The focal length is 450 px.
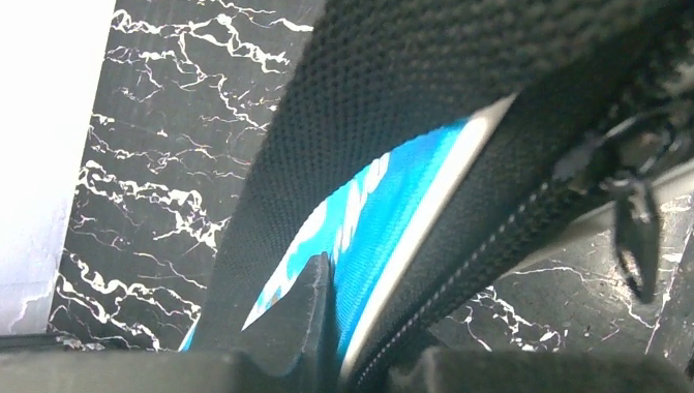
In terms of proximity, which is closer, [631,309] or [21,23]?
[631,309]

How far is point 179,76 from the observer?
567 mm

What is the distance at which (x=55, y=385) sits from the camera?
3.2 cm

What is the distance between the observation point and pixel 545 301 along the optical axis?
40.2 cm

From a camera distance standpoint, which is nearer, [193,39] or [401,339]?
[401,339]

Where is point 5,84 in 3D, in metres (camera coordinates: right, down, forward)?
(-0.398, -0.131, 0.529)

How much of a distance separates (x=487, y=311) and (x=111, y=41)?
0.584 m

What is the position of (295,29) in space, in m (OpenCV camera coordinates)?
(-0.057, -0.186, 0.509)

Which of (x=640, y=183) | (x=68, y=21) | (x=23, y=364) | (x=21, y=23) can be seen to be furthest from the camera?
(x=68, y=21)

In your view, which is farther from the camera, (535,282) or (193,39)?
(193,39)

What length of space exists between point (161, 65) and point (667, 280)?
1.959 ft

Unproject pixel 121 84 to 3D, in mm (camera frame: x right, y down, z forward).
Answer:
(-299, -148, 604)

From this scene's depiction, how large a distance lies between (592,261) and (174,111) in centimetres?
49.6

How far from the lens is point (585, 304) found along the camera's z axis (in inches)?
15.36

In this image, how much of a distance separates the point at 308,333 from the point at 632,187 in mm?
61

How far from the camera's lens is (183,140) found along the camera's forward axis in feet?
1.841

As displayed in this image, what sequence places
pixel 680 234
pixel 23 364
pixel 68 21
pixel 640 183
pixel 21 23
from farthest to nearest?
pixel 68 21 → pixel 21 23 → pixel 680 234 → pixel 640 183 → pixel 23 364

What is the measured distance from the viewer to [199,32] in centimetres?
55.9

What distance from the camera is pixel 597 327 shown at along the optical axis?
0.386 metres

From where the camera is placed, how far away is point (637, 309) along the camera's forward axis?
376 mm

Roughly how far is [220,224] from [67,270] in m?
0.271

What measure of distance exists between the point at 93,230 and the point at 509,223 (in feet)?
2.153

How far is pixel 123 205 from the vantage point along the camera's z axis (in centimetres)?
59.5
